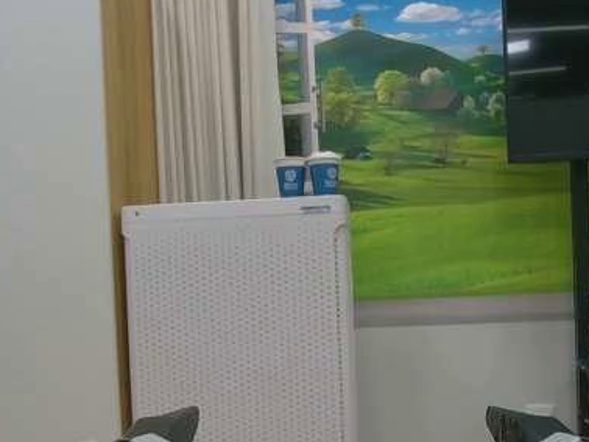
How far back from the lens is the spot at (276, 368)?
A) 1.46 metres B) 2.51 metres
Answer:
A)
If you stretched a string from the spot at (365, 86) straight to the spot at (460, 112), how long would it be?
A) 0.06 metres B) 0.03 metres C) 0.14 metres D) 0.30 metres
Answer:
D)
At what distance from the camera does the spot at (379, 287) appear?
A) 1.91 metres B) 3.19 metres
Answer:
A)
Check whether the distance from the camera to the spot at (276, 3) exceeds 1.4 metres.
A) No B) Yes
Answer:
B)
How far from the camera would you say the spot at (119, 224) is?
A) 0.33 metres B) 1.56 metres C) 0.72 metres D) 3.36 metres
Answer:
B)
